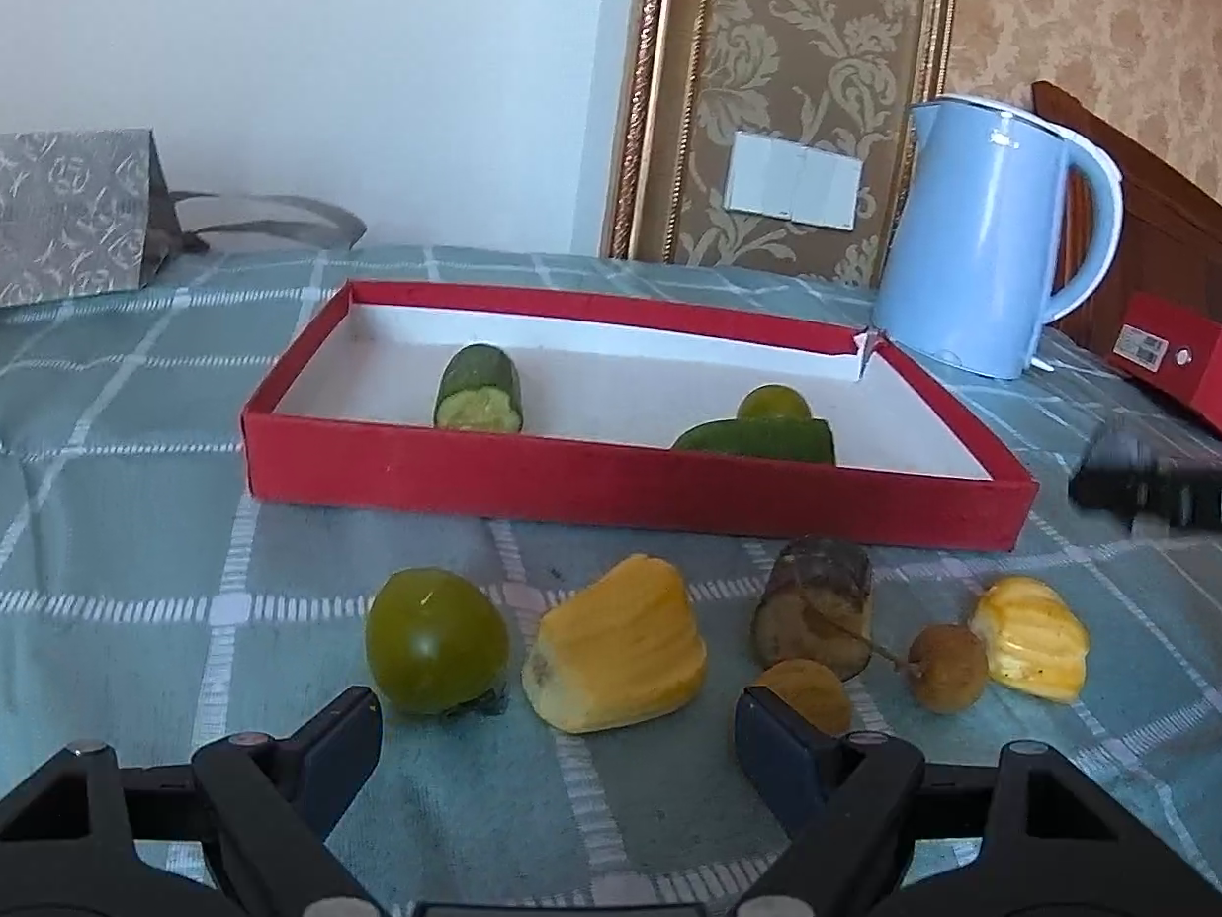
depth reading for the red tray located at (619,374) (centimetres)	38.3
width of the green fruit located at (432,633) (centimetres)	3.4
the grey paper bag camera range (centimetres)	38.2
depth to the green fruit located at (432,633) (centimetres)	16.5
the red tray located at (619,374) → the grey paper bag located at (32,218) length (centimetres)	41.6
